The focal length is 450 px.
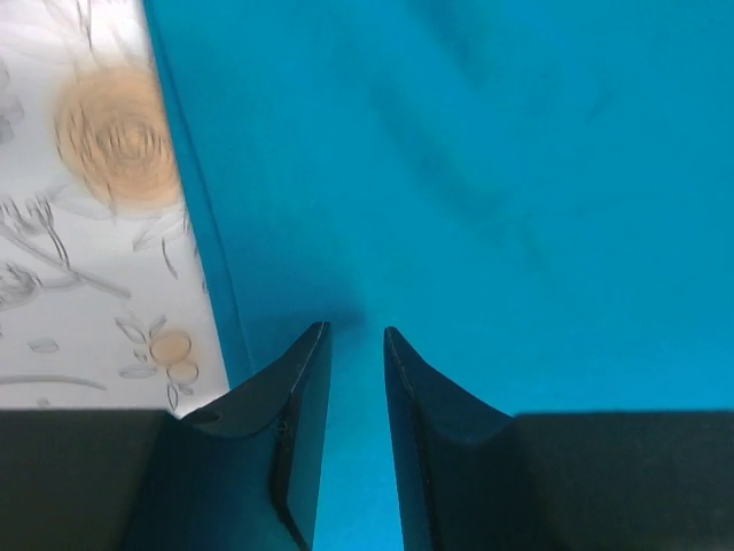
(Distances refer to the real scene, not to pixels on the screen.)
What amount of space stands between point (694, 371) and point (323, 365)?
21.3cm

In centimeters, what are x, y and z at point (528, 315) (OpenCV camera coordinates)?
(7.3, 1.5, 19.1)

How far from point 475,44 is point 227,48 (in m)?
0.08

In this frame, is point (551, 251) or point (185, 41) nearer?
point (185, 41)

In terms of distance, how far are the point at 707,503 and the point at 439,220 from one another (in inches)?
5.56

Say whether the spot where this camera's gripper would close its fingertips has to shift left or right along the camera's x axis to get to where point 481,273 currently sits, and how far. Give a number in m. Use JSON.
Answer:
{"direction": "right", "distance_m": 0.050}

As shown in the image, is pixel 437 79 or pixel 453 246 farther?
pixel 453 246

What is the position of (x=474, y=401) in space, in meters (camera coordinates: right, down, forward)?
(0.022, 0.023, 0.084)

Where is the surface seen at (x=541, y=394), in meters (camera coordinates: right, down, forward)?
(0.085, 0.053, 0.207)

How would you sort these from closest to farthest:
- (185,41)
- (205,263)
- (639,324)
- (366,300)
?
1. (185,41)
2. (205,263)
3. (366,300)
4. (639,324)

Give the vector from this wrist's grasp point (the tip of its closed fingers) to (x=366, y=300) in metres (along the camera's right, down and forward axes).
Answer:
(0.004, -0.010, 0.016)

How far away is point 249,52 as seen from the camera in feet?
0.41

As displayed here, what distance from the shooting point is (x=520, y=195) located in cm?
17.3

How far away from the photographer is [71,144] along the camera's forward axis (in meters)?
0.12

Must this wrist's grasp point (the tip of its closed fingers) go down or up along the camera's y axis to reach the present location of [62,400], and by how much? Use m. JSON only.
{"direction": "down", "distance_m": 0.020}

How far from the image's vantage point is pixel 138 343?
0.469ft

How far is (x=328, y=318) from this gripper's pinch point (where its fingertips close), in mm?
17

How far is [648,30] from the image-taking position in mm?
165

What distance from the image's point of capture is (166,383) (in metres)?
0.15

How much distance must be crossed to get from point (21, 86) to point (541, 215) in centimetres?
17.3

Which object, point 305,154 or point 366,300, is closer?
point 305,154

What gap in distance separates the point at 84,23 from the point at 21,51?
0.02 metres

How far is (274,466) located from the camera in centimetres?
6.6

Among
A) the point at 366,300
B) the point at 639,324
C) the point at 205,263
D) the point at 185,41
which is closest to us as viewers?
the point at 185,41

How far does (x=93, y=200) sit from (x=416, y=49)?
0.11 metres

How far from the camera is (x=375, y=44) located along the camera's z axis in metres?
0.14

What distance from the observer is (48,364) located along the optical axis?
13.6 centimetres
